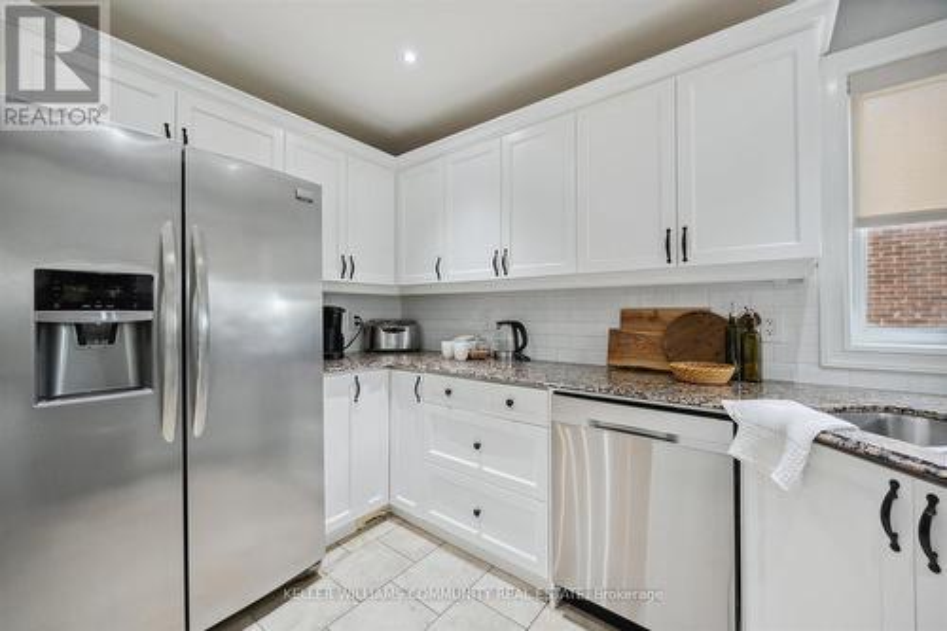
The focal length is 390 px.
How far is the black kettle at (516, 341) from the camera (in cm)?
248.0
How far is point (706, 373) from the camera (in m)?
1.611
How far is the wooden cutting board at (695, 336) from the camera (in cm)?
185.8
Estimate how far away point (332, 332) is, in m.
2.385
